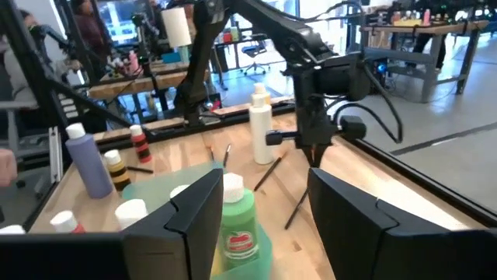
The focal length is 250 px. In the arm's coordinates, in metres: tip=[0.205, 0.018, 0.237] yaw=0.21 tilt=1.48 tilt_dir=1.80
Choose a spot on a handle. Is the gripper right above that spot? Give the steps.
Handle: at (293, 213)
Going straight down, the gripper lands: below the picture
Error right in the picture ~ 0.034 m
Error up in the picture ~ 0.254 m
Picture right, in the arm's axes = (cos(yaw), sin(yaw)) = (cos(0.21), sin(0.21)) = (0.978, 0.208)
Picture up, in the arm's axes = (-sin(yaw), cos(yaw)) = (-0.208, 0.978)
Move = error right * picture right + error up * picture up = 0.034 * (0.978, 0.208) + 0.254 * (-0.208, 0.978) = (-0.020, 0.255) m
New position = tip + move = (0.205, 0.018) + (-0.020, 0.255) = (0.185, 0.273) m
Length of the move = sqrt((-0.020)**2 + 0.255**2) = 0.256 m
Lined up (within 0.02 m)? 0.256 >= 0.02, so no
